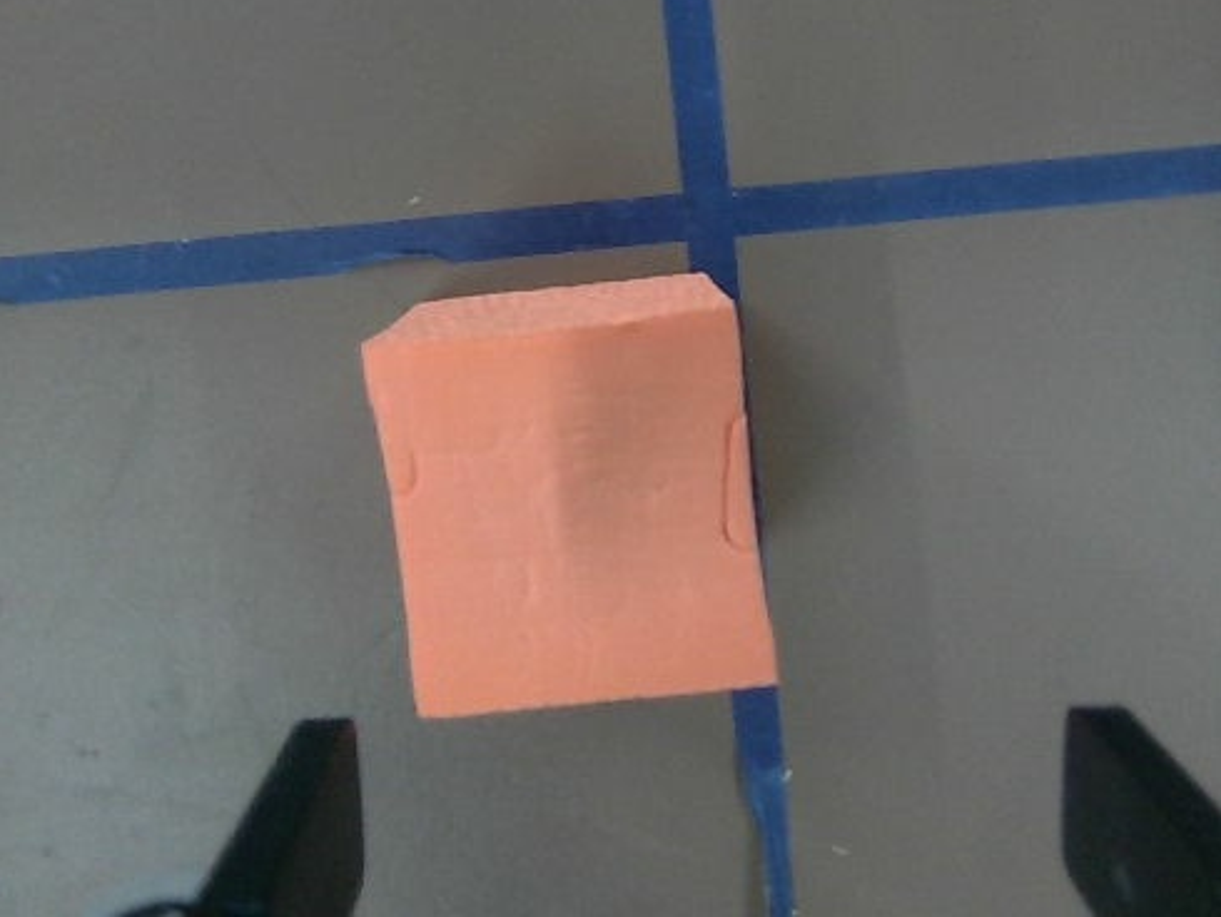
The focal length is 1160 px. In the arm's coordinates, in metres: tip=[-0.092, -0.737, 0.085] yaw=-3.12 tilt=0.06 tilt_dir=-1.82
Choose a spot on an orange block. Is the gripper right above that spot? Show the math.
Orange block: at (559, 424)
Spot straight below the gripper: (692, 678)
Gap right in the image ≈ -0.020 m
Gap up in the image ≈ 0.041 m
Image right, in the arm's axes = (cos(yaw), sin(yaw)) = (cos(-3.12), sin(-3.12)) = (-1.000, -0.022)
Image up, in the arm's axes = (-sin(yaw), cos(yaw)) = (0.022, -1.000)
Move = gap right × image right + gap up × image up = -0.020 × (-1.000, -0.022) + 0.041 × (0.022, -1.000) = (0.021, -0.041) m
Target = tip + move = (-0.092, -0.737) + (0.021, -0.041) = (-0.071, -0.778) m
Distance to move = √(0.021² + (-0.041)²) = 0.046 m
Lined up (within 0.02 m)? 0.046 ≥ 0.02, so no
